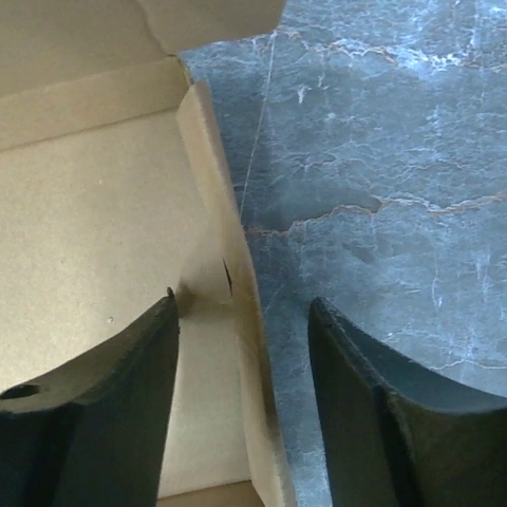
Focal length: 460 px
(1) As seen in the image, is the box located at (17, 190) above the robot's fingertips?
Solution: Yes.
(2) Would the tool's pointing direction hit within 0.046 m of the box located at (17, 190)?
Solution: no
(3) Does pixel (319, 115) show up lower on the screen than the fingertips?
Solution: No.
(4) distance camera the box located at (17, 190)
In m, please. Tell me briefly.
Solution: I'd say 0.148 m.
